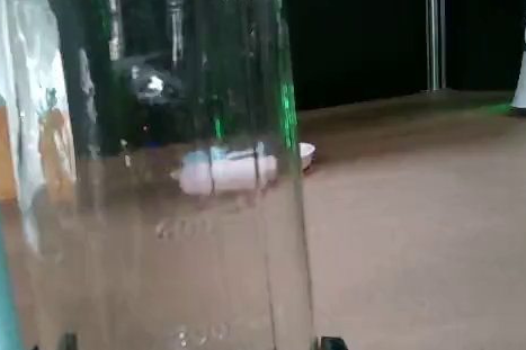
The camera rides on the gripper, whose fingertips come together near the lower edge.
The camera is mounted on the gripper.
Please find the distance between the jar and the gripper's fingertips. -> 7.7 centimetres
